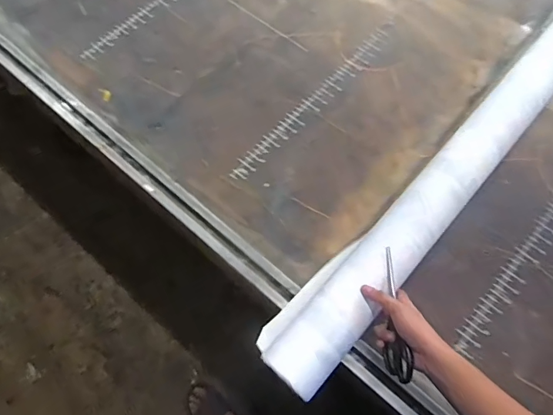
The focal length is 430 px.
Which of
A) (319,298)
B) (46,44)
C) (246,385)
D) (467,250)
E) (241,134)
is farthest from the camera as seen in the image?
(246,385)

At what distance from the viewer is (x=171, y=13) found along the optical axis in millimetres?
1082

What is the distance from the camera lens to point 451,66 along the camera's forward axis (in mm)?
1003

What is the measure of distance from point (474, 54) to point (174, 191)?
77.5cm

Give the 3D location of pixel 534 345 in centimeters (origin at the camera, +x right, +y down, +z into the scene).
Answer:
(44.8, 24.0, 75.5)

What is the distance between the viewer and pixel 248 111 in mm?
971

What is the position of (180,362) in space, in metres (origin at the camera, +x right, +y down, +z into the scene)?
(-0.342, 0.555, 1.552)

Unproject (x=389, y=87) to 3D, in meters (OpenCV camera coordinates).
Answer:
(0.257, -0.274, 0.991)

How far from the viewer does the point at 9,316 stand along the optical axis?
165.3 cm

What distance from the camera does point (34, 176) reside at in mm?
1731

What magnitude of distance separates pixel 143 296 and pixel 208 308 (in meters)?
0.281

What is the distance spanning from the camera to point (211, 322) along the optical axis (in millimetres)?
1503

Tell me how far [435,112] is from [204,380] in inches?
45.23

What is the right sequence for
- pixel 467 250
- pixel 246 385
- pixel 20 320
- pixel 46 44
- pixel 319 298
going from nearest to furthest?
1. pixel 319 298
2. pixel 467 250
3. pixel 46 44
4. pixel 246 385
5. pixel 20 320

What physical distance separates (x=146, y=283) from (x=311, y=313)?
3.500ft

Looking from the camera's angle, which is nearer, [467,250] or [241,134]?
[467,250]

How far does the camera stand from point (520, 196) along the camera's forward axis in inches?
33.98

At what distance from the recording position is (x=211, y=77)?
3.300 feet

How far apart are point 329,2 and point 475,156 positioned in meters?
0.580

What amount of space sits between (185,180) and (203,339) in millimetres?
818

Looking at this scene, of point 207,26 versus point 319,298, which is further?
point 207,26

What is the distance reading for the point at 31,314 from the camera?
1.663 metres
